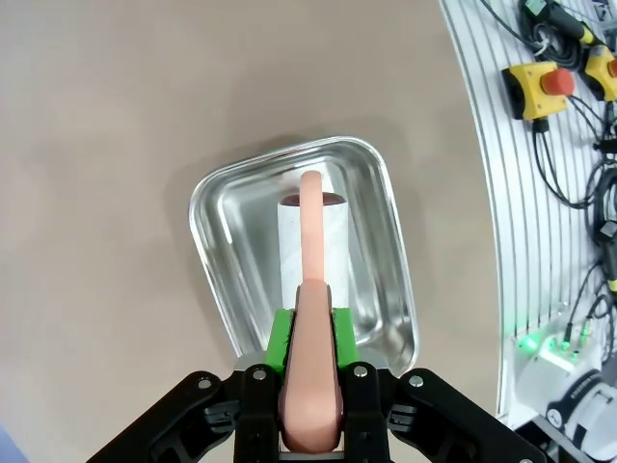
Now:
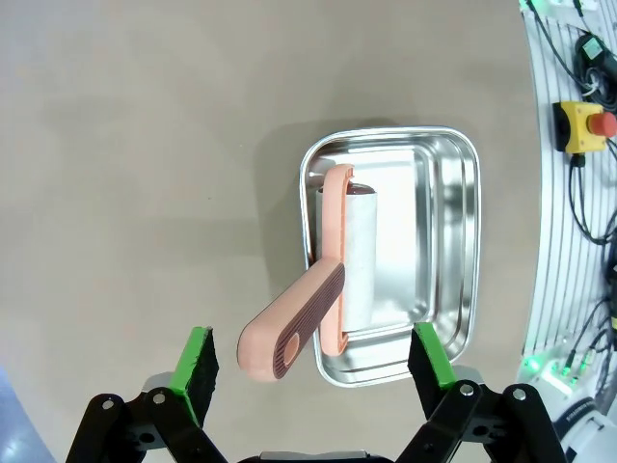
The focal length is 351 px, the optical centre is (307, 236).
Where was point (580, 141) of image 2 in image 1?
[537, 105]
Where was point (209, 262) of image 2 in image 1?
[146, 308]
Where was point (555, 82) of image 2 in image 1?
[501, 47]
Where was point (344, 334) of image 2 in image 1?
hidden
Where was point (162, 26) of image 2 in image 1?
[62, 91]
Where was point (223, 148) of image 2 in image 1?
[134, 198]
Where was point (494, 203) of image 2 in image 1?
[431, 197]
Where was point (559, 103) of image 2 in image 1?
[508, 69]
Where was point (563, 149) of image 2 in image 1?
[521, 116]
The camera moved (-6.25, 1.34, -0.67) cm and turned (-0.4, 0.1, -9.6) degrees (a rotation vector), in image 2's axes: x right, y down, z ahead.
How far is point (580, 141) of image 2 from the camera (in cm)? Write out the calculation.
In image 1: (537, 105)
Lens distortion: too large to triangulate
Depth by eye ≈ 39.1 cm
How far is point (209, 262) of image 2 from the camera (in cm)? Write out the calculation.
In image 1: (146, 308)
Lens distortion: too large to triangulate
Depth by eye ≈ 26.8 cm
